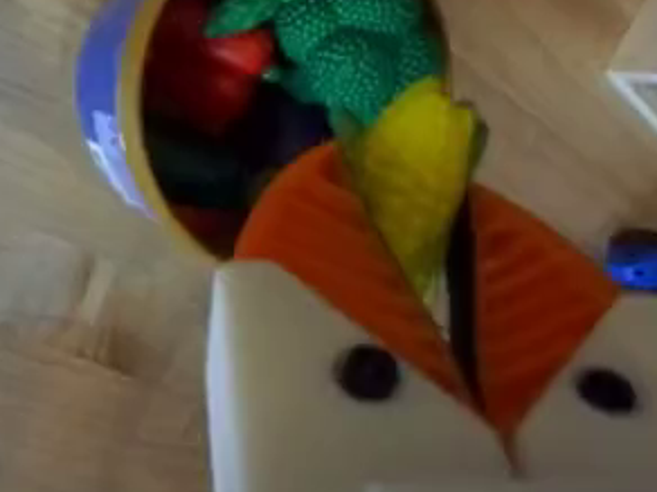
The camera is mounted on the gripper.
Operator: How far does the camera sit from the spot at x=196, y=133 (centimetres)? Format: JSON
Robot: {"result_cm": 33.7}
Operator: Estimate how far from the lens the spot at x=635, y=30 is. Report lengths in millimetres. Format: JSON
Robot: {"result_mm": 569}
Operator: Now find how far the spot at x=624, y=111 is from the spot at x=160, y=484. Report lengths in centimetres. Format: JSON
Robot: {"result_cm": 37.9}
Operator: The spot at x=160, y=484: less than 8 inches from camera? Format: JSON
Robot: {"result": false}
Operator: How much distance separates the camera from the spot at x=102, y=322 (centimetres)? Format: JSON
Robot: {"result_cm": 37.1}
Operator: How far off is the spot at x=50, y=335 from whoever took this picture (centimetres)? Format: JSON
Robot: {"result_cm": 35.7}
